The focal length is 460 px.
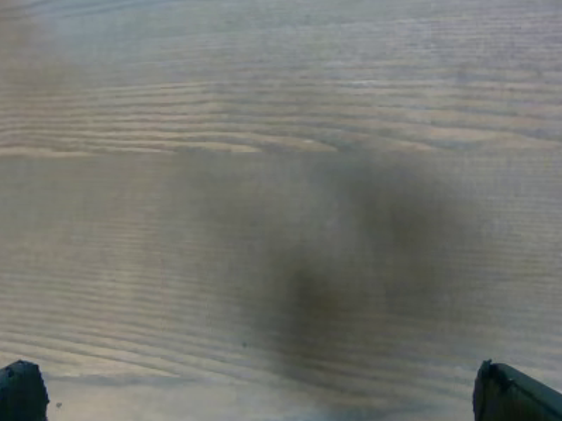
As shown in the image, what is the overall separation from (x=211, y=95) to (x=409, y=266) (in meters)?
0.23

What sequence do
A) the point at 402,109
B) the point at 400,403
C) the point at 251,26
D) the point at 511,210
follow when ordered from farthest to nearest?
1. the point at 251,26
2. the point at 402,109
3. the point at 511,210
4. the point at 400,403

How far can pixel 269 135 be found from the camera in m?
0.38

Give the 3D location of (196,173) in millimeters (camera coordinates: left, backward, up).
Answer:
(70, -374, 30)

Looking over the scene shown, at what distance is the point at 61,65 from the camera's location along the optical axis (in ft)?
1.54

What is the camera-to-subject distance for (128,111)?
42.0 cm

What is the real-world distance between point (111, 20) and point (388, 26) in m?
0.29

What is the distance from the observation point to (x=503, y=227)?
314 millimetres

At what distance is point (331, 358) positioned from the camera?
11.46 inches

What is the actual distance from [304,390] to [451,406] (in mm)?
86

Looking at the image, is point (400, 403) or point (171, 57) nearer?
point (400, 403)

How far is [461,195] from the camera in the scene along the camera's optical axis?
1.079 ft

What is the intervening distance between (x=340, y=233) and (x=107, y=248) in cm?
18.2

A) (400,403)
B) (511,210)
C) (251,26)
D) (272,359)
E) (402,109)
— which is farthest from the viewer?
(251,26)

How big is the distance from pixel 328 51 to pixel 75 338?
31.7cm

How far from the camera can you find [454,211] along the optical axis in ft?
1.06

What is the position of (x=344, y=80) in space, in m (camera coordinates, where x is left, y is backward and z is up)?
(-0.053, -0.394, 0.109)

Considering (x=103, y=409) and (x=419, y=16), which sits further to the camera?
(x=419, y=16)

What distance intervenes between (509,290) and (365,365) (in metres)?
0.10

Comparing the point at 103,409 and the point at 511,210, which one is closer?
the point at 103,409

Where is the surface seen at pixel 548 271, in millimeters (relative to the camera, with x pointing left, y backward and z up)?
(-168, -296, -38)

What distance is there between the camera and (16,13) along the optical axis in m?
0.53

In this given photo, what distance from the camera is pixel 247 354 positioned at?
0.30 meters
